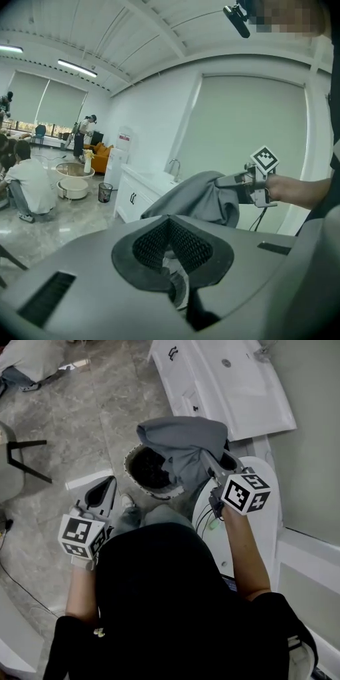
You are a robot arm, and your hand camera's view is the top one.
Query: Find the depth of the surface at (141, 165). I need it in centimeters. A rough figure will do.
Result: 174 centimeters
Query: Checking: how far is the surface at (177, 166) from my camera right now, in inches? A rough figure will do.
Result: 58 inches
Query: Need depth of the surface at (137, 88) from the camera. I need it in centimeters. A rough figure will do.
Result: 228 centimeters
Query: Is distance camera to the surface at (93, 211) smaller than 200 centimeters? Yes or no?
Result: yes
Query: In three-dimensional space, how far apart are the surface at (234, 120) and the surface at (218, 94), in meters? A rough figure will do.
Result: 0.52 meters
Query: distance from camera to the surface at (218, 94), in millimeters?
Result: 1189 millimeters
